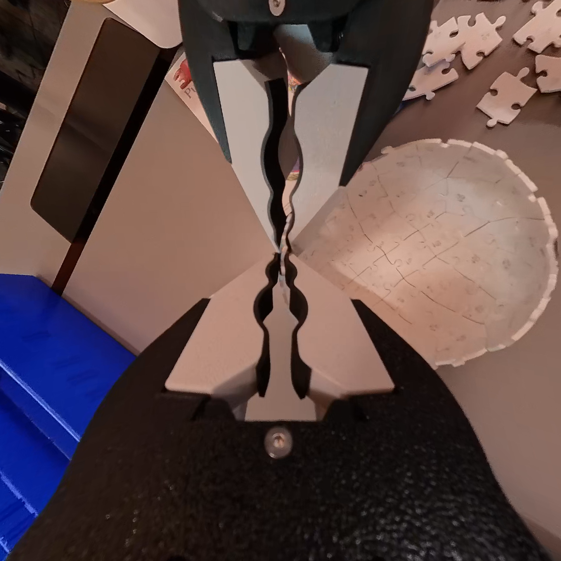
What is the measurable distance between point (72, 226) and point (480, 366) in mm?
461

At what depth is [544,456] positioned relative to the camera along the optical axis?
17.7cm

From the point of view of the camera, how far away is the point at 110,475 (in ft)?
0.154

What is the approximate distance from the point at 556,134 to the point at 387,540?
267 mm

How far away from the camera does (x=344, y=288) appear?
0.196 meters

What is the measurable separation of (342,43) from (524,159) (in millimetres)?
189

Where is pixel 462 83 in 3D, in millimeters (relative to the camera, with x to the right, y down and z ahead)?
(142, -153, 184)

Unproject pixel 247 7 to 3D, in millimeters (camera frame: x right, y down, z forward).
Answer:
(-11, -91, 78)

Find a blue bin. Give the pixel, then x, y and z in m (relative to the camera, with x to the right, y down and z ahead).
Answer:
[45, 349], at (-0.221, 0.065, 0.222)

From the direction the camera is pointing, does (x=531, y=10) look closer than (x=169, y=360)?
No

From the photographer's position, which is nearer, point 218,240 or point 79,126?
point 218,240

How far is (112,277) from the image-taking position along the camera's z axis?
11.26 inches

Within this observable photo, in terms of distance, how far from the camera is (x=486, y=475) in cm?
4.9

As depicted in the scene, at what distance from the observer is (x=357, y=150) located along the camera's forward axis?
0.311 ft

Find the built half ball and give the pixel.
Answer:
(440, 252)

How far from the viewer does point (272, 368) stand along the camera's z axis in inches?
9.22

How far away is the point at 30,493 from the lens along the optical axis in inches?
10.59

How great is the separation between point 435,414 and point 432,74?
24.9cm

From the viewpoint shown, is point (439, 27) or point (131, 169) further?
point (131, 169)
